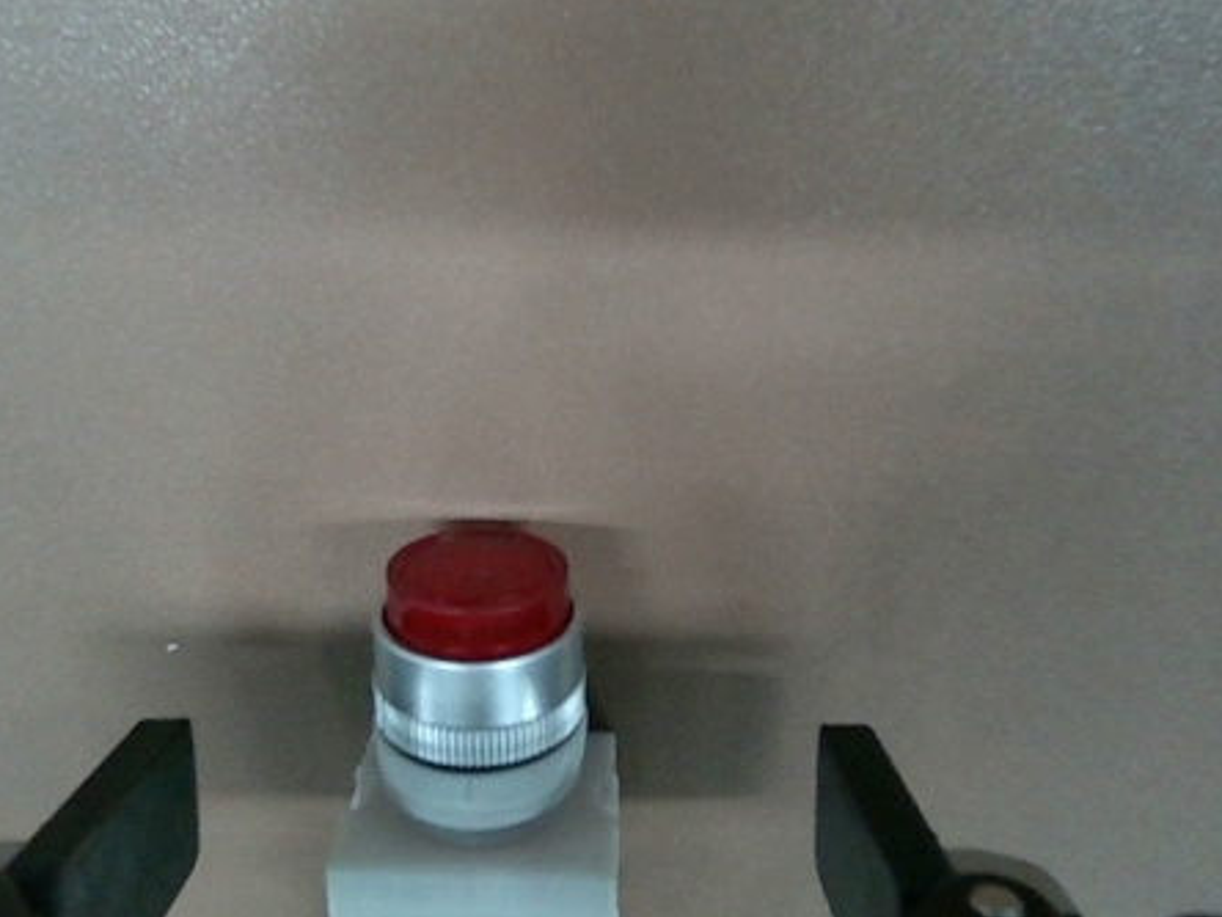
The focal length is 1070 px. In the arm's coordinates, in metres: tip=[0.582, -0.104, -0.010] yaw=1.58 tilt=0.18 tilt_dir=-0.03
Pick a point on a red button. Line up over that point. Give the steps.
Red button: pixel (477, 733)
Spot straight below the gripper: (505, 784)
Error right in the picture: about -0.001 m
Error up in the picture: about 0.028 m
Picture right, in the arm's axes = (cos(yaw), sin(yaw)) = (cos(1.58), sin(1.58)) = (-0.009, 1.000)
Picture up, in the arm's axes = (-sin(yaw), cos(yaw)) = (-1.000, -0.009)
Move = error right * picture right + error up * picture up = -0.001 * (-0.009, 1.000) + 0.028 * (-1.000, -0.009) = (-0.028, -0.001) m
Target = tip + move = (0.582, -0.104) + (-0.028, -0.001) = (0.554, -0.105) m
Length of the move = sqrt((-0.028)^2 + (-0.001)^2) = 0.028 m
Lined up before the move (within 0.02 m)? 0.028 >= 0.02, so no
